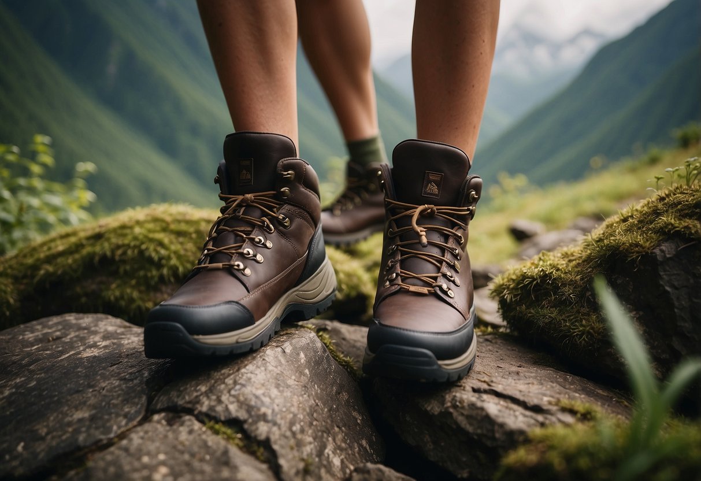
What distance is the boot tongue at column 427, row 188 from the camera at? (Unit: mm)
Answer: 526
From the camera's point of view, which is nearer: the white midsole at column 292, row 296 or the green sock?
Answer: white midsole
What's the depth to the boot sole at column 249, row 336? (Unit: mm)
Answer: 456
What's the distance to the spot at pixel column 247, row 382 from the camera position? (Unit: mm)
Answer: 425
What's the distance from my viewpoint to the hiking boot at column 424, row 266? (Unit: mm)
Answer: 512
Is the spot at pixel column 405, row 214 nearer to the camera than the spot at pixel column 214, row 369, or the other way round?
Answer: spot at pixel column 214, row 369
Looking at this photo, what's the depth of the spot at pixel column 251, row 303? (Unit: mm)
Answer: 466
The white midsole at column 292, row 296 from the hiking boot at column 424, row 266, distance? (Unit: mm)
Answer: 145
